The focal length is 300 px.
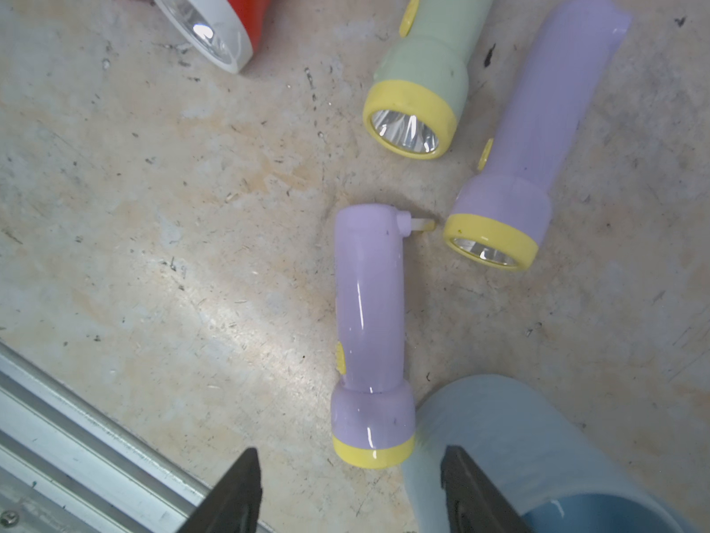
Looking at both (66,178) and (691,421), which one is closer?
(66,178)

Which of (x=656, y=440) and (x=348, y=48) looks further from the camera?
(x=656, y=440)

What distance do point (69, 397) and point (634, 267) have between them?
1.144 ft

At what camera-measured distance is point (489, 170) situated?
0.142 meters

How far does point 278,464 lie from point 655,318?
0.250 metres

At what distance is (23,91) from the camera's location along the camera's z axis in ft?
0.536

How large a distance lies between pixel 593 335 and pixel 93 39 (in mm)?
324

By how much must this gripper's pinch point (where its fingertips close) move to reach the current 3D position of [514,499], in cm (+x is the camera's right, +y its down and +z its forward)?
(5.4, 1.9, 0.7)

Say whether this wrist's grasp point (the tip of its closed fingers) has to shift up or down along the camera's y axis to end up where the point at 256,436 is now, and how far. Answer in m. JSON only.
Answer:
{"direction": "down", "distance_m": 0.043}

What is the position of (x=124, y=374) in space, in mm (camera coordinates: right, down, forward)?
(-138, 60, 175)

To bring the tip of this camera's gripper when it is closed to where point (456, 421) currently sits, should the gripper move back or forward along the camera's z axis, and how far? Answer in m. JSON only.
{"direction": "forward", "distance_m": 0.056}

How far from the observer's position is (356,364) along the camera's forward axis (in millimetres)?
144

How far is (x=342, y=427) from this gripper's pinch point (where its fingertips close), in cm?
5.7

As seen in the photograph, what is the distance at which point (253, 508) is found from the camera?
0.265 ft

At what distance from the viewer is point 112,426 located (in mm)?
177

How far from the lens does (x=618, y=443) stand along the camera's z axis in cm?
18.8

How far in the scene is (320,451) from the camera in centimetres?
18.2

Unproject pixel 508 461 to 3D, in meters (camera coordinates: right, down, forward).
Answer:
(0.061, 0.072, 0.114)

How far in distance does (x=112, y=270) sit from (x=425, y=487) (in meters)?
0.200

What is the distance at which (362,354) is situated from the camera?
0.143 metres

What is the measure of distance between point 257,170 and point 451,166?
11.0cm

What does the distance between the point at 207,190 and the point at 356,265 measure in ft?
0.315

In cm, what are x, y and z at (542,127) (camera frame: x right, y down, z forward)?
(8.7, -6.0, 14.1)

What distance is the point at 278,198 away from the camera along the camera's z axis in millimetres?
171
